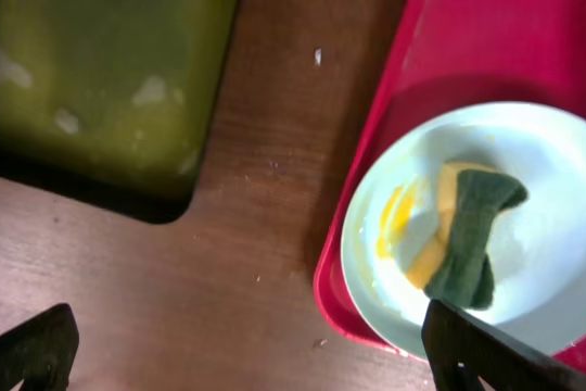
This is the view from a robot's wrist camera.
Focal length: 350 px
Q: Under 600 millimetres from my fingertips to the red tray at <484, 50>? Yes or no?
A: yes
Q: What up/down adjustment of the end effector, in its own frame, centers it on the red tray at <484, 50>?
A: up: 58 millimetres
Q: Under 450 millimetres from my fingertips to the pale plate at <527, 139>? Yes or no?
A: yes
